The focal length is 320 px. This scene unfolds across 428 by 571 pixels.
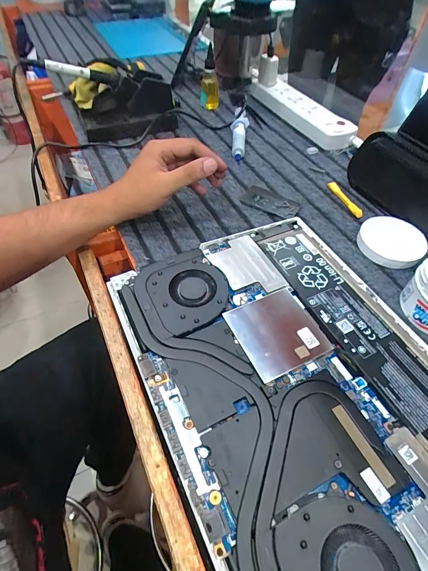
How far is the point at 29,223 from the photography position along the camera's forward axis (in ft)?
1.153

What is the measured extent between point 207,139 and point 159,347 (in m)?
0.450

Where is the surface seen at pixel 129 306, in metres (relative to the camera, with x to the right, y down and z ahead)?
(-0.086, 0.021, 0.322)

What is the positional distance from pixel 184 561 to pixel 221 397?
0.109 m

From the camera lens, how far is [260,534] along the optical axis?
8.11 inches

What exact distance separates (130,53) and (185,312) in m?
0.791

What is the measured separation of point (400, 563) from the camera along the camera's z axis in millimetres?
200

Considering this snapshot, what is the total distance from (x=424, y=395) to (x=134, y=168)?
1.196ft

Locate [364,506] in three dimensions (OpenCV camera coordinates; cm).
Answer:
(10.3, 15.2, 21.8)

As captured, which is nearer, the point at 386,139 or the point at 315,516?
the point at 315,516

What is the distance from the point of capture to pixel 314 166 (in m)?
0.514

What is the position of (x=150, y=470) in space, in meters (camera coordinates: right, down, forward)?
(-0.050, 0.146, 0.250)

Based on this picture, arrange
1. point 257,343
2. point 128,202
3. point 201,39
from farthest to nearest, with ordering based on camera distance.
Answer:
1. point 201,39
2. point 128,202
3. point 257,343

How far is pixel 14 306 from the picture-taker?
4.031ft

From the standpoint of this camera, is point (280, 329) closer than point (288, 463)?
No

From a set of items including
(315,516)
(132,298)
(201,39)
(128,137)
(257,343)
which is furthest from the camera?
(201,39)

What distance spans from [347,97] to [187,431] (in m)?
0.928

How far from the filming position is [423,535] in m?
0.207

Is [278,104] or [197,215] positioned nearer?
[197,215]

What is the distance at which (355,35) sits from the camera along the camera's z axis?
2.269 feet

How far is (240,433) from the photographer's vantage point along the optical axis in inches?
9.63

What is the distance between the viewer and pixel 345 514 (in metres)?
0.214

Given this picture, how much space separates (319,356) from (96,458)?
0.717 metres
